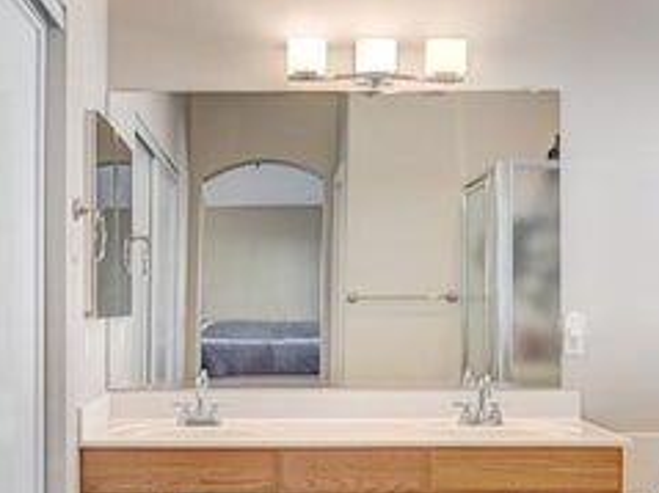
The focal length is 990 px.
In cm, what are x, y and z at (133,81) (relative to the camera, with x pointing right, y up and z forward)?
(-75, 62, 376)

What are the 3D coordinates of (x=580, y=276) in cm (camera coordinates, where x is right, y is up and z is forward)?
(94, -12, 382)

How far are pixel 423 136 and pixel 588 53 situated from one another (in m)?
0.70

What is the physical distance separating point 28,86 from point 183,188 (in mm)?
1175

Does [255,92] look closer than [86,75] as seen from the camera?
No

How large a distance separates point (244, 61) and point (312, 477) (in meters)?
1.63

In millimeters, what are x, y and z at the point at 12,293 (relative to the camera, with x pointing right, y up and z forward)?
(-780, -116, 2369)

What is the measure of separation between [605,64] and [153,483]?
2.30 m

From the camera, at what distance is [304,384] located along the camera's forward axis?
3704 millimetres

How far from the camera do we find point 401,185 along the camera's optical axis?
3.80 m

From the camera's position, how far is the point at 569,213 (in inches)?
151

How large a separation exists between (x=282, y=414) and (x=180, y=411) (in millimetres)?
386

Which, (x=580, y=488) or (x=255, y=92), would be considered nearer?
(x=580, y=488)

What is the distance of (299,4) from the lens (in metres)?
3.82

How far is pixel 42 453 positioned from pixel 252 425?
99cm

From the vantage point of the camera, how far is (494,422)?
3.57 m

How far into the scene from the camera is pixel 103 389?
341 centimetres

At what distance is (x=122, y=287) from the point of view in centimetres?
340

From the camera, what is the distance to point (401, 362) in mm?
3732

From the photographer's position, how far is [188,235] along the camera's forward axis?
370cm
